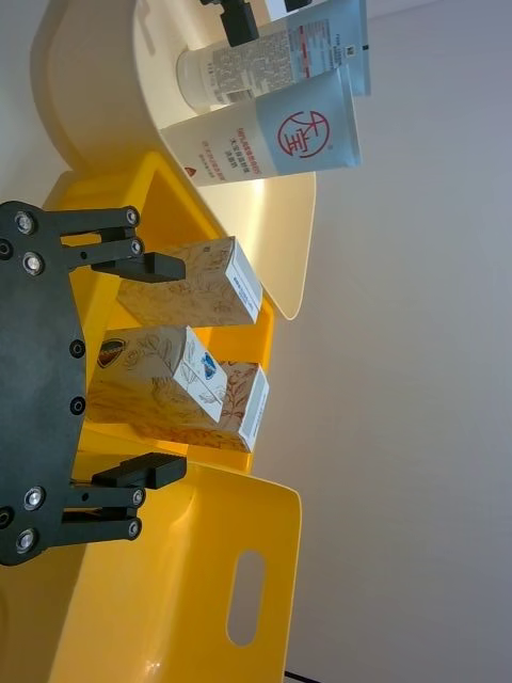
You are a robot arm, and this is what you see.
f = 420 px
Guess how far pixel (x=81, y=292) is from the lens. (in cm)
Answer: 20.0 cm
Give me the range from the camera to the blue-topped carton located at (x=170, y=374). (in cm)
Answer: 22.0 cm
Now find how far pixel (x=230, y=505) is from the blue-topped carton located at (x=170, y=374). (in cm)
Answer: 24.6 cm
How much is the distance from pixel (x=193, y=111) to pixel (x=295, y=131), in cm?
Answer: 17.6 cm
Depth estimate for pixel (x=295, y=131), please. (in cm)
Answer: 30.4 cm
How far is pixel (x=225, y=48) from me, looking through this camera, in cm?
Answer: 37.4 cm
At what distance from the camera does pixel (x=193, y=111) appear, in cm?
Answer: 42.7 cm
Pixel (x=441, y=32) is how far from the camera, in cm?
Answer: 65.9 cm
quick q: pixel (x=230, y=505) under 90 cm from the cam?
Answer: Yes
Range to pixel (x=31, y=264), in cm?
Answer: 10.6 cm
